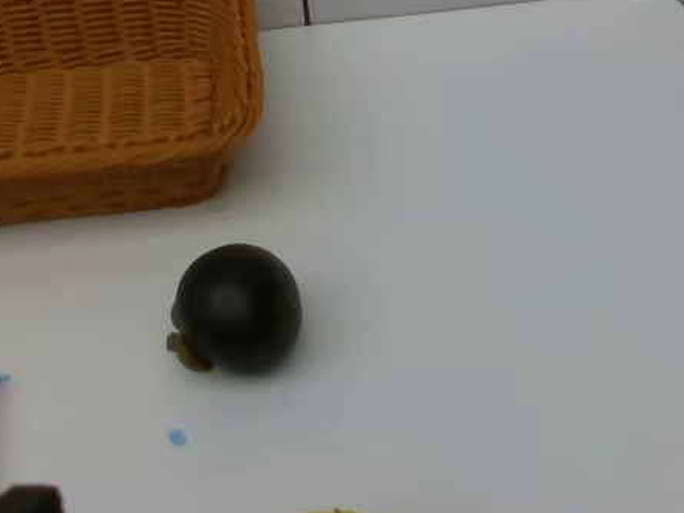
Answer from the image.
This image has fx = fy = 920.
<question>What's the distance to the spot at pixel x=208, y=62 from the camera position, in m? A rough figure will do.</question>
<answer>about 0.64 m</answer>
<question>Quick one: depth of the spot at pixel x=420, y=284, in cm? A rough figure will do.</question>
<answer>about 50 cm</answer>
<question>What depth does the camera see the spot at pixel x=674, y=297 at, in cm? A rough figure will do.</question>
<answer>about 48 cm</answer>
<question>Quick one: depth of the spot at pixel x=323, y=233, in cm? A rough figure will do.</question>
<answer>about 53 cm</answer>
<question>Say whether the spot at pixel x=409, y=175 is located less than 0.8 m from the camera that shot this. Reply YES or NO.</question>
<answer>YES</answer>
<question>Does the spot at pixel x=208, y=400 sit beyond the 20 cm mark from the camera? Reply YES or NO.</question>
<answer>YES</answer>
